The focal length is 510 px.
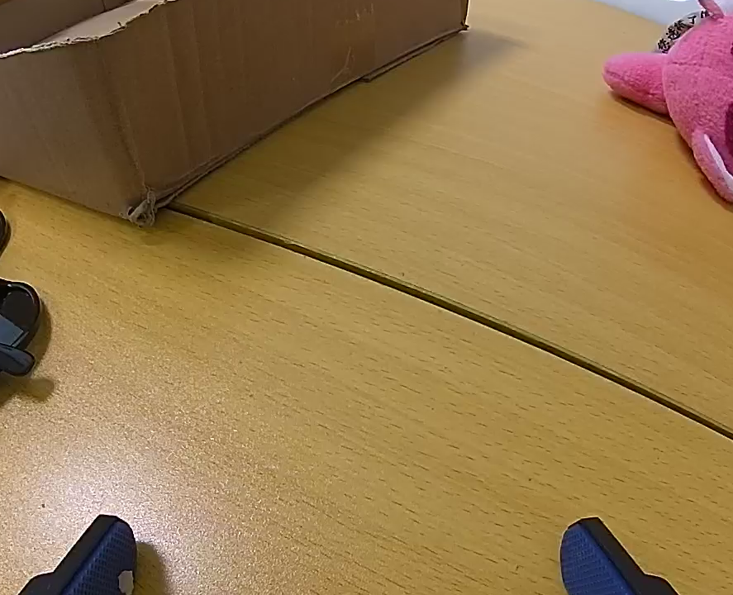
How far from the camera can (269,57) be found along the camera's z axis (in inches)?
8.30

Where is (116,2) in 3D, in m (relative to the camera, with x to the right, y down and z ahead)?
(-0.299, -0.381, 0.498)

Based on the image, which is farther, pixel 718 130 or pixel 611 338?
pixel 718 130

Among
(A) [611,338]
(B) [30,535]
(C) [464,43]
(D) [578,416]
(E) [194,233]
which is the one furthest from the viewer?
(C) [464,43]

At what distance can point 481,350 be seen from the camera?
0.143m

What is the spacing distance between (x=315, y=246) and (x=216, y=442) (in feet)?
0.260

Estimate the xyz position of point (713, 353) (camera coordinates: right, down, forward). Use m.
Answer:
(0.121, 0.014, 0.146)

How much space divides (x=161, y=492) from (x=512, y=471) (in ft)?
0.286

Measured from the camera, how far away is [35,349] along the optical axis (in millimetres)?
142

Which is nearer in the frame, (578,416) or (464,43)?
(578,416)

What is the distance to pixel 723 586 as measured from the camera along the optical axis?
9.1 cm

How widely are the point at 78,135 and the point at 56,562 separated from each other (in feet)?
0.474

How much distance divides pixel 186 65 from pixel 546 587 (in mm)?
201

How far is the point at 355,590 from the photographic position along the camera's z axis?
9.5cm

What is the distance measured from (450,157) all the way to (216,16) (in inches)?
4.65

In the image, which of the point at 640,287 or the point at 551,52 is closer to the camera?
the point at 640,287

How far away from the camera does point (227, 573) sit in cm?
9.7

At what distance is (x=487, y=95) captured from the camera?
11.15 inches

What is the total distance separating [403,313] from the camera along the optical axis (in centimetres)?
15.3

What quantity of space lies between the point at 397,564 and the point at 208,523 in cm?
4.5

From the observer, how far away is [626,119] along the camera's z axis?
28.3 cm

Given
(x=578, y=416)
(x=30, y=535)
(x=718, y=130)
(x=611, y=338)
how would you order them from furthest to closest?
1. (x=718, y=130)
2. (x=611, y=338)
3. (x=578, y=416)
4. (x=30, y=535)

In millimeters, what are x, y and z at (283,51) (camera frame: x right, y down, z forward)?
(-37, -117, 217)
